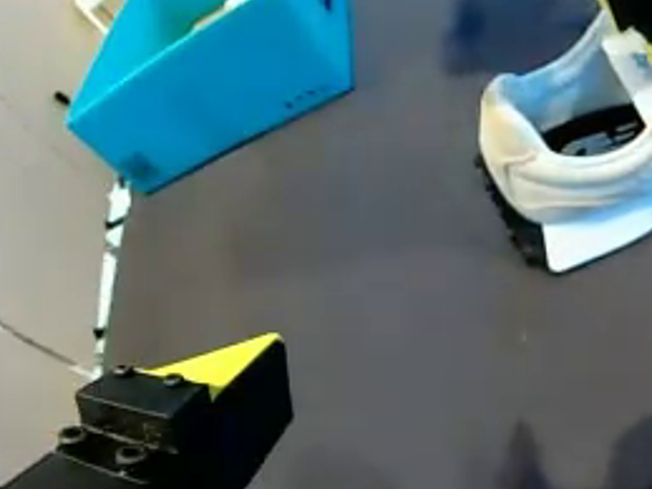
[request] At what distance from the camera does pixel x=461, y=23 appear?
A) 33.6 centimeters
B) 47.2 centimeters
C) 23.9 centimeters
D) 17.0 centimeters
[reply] B) 47.2 centimeters
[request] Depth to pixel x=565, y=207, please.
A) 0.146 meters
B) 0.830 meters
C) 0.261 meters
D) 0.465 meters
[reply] C) 0.261 meters
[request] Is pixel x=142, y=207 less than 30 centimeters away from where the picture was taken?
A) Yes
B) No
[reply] B) No
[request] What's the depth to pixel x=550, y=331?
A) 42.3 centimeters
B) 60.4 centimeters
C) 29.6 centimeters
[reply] C) 29.6 centimeters
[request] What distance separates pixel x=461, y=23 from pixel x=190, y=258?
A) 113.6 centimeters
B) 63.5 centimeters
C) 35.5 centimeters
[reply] C) 35.5 centimeters
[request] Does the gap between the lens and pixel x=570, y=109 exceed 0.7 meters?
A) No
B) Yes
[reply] A) No
